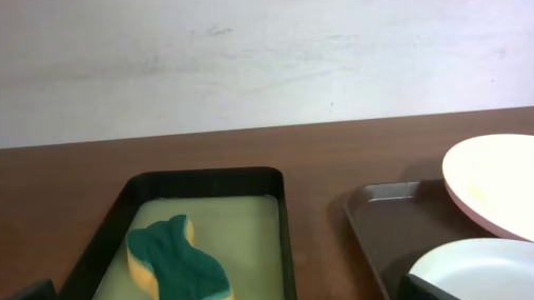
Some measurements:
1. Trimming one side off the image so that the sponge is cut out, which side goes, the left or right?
Left
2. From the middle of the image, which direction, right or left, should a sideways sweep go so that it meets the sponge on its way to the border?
Left
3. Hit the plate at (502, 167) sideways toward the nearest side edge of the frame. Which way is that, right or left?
Right
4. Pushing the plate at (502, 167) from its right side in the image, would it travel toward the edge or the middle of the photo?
The middle
